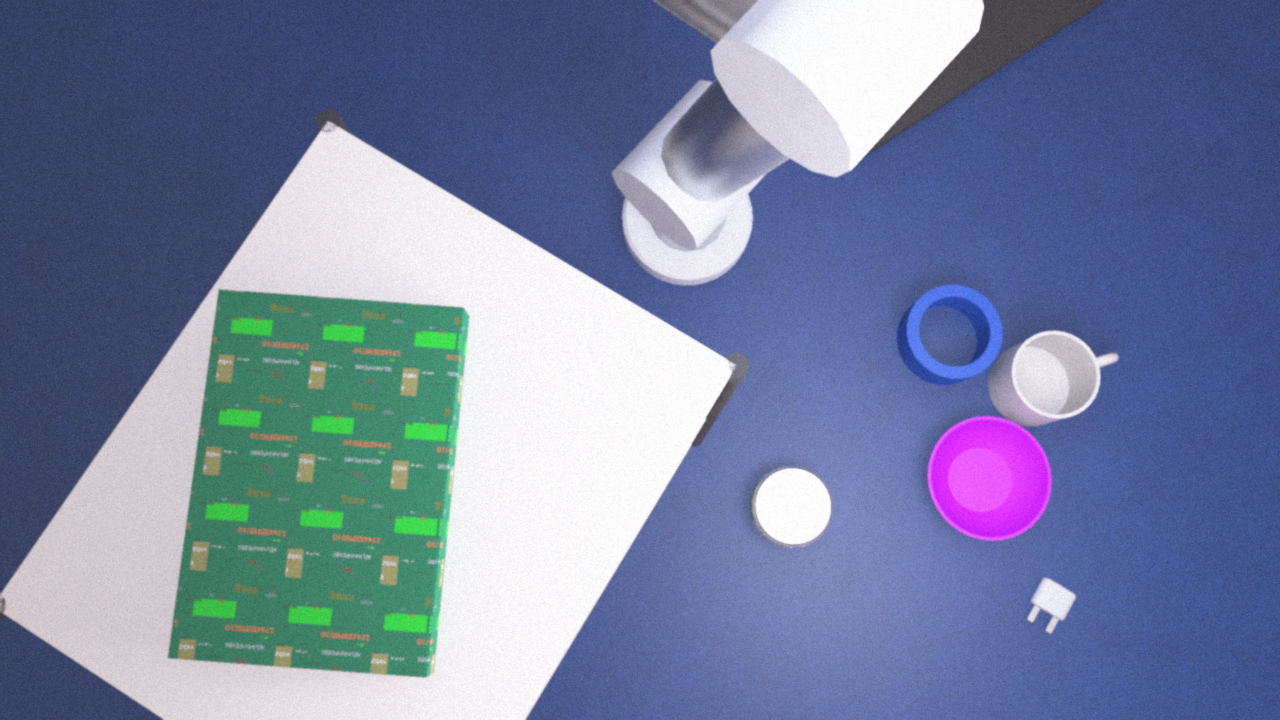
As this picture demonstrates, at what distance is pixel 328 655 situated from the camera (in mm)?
673

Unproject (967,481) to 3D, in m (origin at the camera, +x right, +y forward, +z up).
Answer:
(0.353, 1.216, -0.131)

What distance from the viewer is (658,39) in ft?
4.271

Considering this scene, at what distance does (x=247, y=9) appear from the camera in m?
1.305

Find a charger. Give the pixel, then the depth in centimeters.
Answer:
(1051, 602), 118.5 centimeters

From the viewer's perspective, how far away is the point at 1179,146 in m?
1.284

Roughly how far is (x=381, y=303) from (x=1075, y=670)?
865mm

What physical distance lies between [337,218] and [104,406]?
2.080ft

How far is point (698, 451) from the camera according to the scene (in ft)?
4.016

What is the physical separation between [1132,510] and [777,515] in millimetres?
389

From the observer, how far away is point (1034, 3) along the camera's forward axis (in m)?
1.299

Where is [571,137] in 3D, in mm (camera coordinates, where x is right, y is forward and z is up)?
(-78, 1282, 253)

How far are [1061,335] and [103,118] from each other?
1.082m

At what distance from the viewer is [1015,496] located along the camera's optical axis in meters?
1.210

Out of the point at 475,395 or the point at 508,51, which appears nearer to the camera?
the point at 475,395

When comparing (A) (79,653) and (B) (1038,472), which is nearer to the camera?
(A) (79,653)

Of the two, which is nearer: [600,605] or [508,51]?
[600,605]

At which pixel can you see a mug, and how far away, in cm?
[1045, 378], 123.5 cm

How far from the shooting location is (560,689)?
1182 mm
